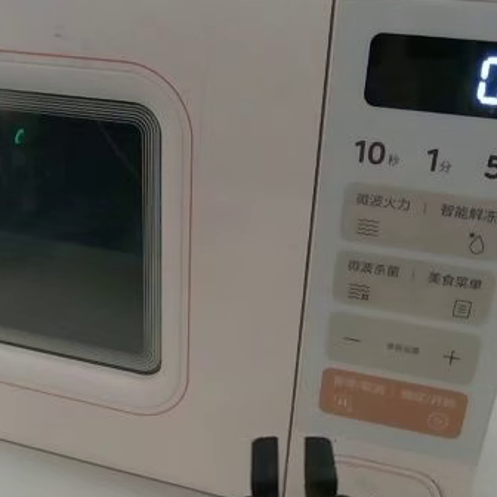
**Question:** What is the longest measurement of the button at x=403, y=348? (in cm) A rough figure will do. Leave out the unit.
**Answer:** 6

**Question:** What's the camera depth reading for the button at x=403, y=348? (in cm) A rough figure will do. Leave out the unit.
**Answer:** 23

